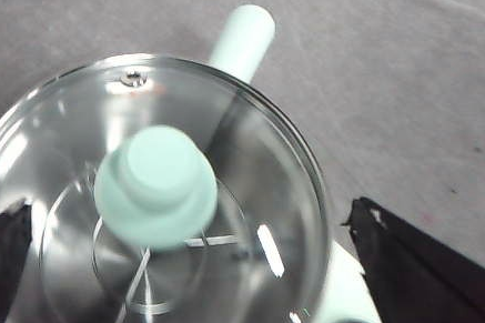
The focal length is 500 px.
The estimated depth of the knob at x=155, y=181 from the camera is 0.185 m.
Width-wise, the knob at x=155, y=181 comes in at 0.047 m.
